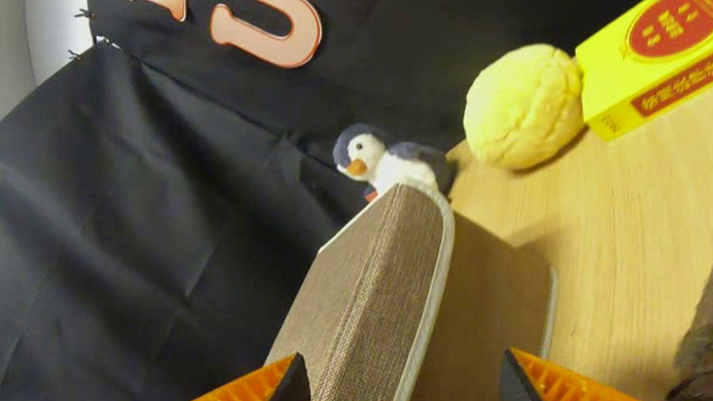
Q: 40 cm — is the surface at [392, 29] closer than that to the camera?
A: no
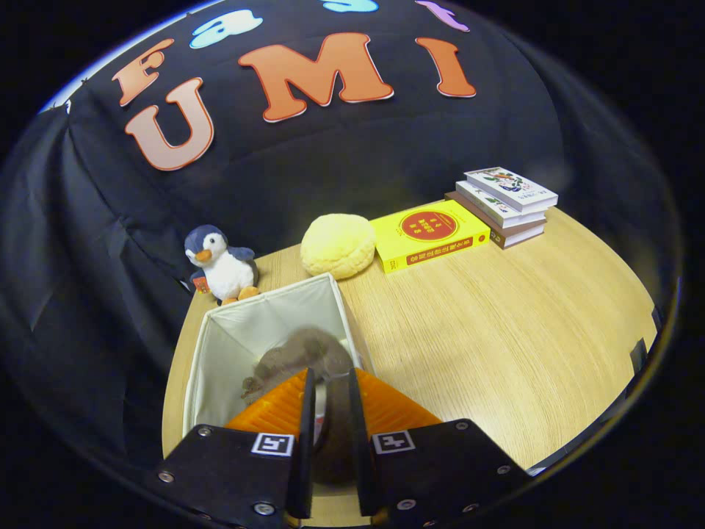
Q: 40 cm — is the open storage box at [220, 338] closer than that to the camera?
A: yes
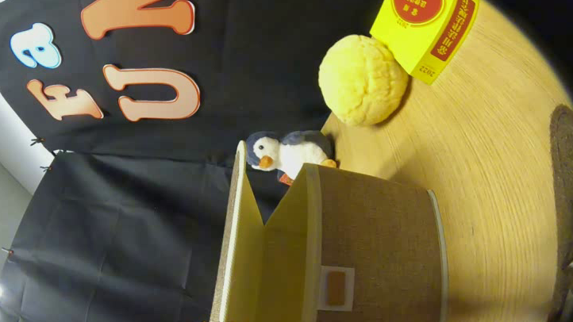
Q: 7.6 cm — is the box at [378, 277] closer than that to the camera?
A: no
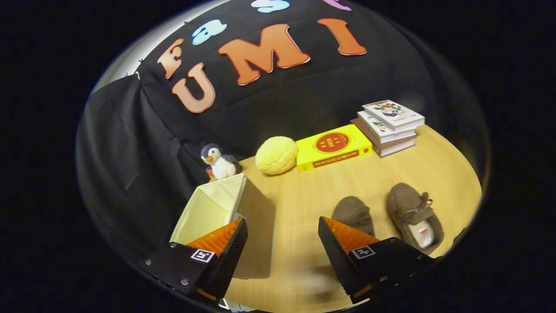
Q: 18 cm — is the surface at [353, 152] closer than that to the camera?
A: no
